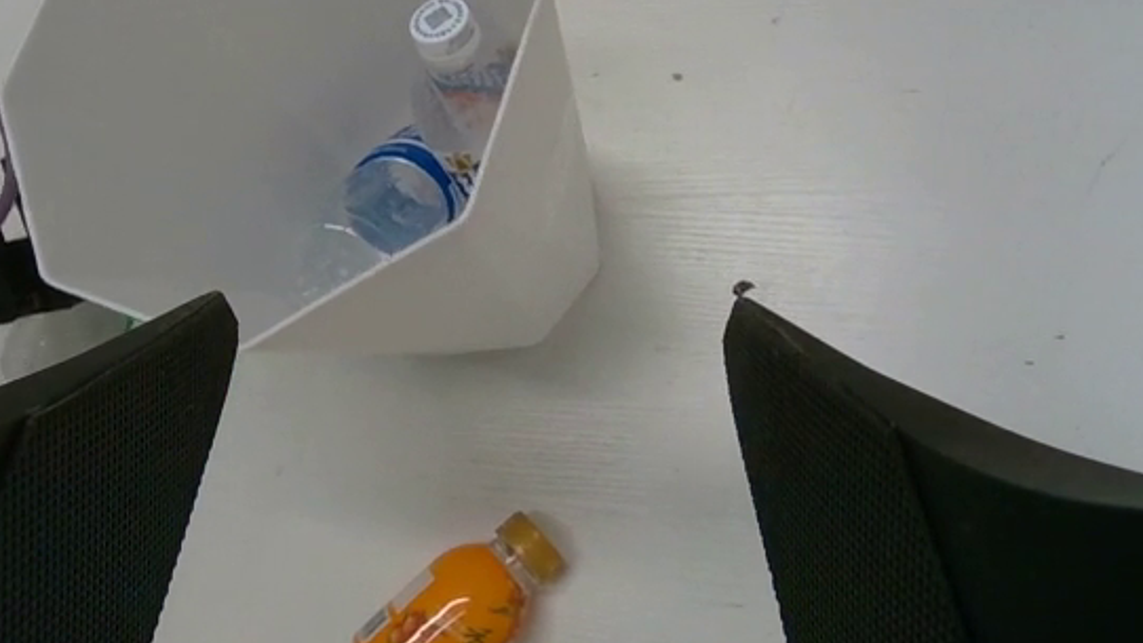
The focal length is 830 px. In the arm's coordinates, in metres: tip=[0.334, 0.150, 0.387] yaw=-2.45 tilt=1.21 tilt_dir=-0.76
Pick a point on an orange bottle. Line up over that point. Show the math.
Orange bottle: pixel (433, 641)
Spot straight below the gripper: (681, 435)
Error right in the picture ≈ -0.127 m
Error up in the picture ≈ -0.110 m
Picture right, in the arm's axes = (cos(yaw), sin(yaw)) = (cos(-2.45), sin(-2.45)) = (-0.770, -0.638)
Picture up, in the arm's axes = (-sin(yaw), cos(yaw)) = (0.638, -0.770)
Move = error right × picture right + error up × picture up = -0.127 × (-0.770, -0.638) + (-0.110) × (0.638, -0.770) = (0.028, 0.166) m
Target = tip + move = (0.334, 0.150) + (0.028, 0.166) = (0.362, 0.316) m
Distance to move = √(0.028² + 0.166²) = 0.168 m
Lined up before moving (within 0.02 m)? 0.168 ≥ 0.02, so no
